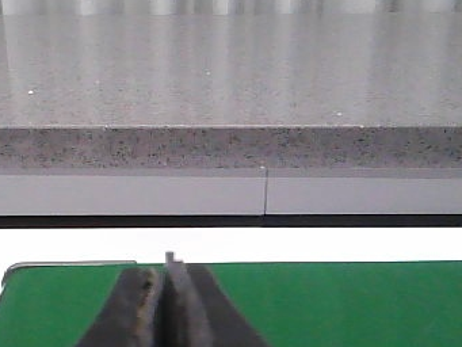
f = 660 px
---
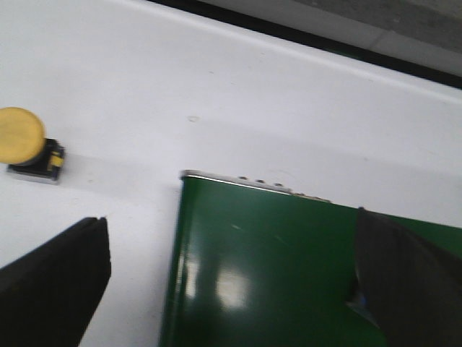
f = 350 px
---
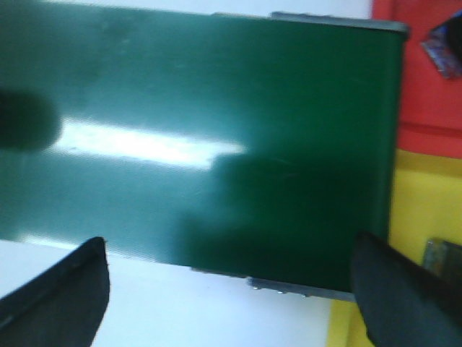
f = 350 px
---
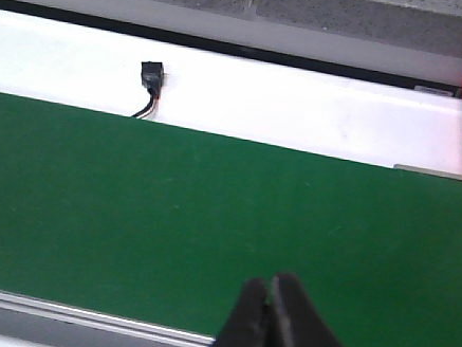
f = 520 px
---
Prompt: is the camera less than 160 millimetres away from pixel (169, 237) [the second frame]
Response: no

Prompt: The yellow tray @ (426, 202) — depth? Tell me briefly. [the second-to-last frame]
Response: Roughly 263 millimetres.

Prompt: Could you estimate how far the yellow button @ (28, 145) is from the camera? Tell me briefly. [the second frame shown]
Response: Looks like 228 millimetres.

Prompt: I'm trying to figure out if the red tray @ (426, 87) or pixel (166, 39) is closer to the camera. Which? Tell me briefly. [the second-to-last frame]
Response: The nearer one is pixel (166, 39).

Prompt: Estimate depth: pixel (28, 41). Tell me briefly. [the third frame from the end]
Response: It's roughly 326 millimetres from the lens.

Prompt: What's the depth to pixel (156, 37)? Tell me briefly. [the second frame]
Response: Somewhere near 357 millimetres.

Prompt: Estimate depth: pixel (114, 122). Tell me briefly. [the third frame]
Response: I'd say 207 millimetres.

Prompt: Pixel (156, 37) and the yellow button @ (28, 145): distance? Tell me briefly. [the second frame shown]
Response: Roughly 180 millimetres in a straight line.

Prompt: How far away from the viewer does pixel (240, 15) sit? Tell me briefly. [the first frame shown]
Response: Maybe 1119 millimetres.

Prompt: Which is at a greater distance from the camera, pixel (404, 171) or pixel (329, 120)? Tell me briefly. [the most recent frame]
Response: Farther: pixel (329, 120)

